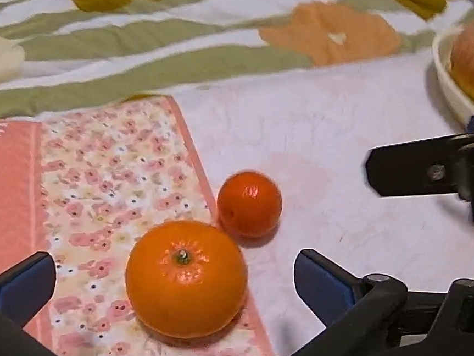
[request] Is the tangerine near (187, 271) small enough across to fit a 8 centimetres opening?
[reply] yes
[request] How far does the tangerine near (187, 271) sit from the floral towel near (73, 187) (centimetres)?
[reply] Best guess: 12.1 centimetres.
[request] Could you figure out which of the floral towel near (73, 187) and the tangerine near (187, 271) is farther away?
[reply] The floral towel, by depth.
